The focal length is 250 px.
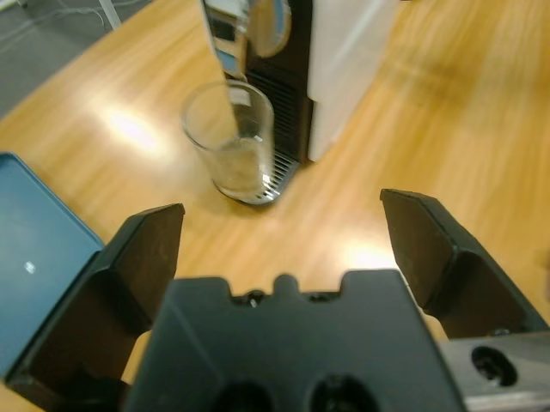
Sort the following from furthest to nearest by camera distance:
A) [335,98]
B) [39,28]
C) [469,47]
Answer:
[39,28] → [469,47] → [335,98]

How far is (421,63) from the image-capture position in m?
0.384

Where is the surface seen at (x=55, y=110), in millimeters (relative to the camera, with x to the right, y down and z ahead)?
(-318, -159, 353)

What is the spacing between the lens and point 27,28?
1.685 meters

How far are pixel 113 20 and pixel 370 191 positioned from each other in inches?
68.85

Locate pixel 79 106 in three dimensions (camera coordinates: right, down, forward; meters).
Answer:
(-0.283, -0.163, 0.354)

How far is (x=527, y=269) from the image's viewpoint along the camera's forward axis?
261mm

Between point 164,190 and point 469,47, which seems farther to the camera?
point 469,47

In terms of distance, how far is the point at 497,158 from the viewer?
1.035 feet

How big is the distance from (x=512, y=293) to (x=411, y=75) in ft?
1.360

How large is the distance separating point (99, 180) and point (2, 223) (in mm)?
116

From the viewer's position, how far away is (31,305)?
9.81 inches

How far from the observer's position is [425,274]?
0.086 metres

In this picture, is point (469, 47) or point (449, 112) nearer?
point (449, 112)

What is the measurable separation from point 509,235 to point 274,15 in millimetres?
315

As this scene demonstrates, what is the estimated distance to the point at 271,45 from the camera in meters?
0.171

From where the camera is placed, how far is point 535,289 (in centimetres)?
25.3

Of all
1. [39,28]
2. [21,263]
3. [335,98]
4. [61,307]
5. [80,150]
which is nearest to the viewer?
[61,307]

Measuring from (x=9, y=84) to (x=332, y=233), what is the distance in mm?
2245

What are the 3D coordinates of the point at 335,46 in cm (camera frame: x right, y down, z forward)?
(4.0, -12.8, 18.5)

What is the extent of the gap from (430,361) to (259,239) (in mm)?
240

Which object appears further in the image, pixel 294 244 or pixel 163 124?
pixel 163 124

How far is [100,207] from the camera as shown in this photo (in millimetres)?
294
